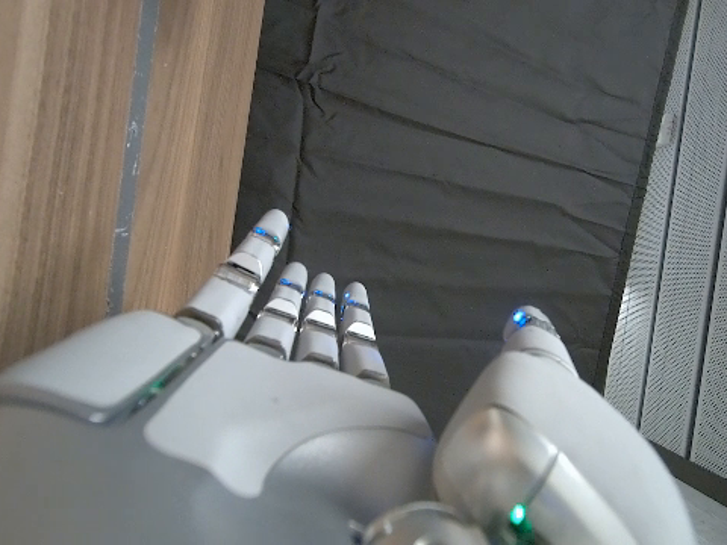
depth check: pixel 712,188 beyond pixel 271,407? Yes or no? Yes
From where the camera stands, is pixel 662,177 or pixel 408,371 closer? pixel 408,371
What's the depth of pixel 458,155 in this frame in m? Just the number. 0.663
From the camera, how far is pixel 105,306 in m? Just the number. 0.221
